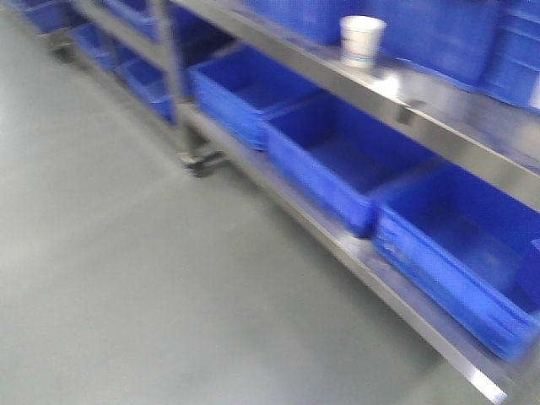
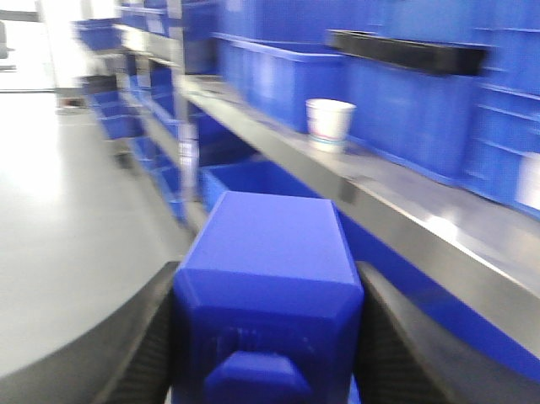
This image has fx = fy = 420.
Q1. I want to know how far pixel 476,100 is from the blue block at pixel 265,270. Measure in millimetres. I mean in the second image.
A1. 618 millimeters

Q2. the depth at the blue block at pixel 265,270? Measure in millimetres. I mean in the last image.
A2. 100 millimeters

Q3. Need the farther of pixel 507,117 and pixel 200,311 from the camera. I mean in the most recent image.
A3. pixel 507,117

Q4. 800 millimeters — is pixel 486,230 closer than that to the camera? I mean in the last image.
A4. yes

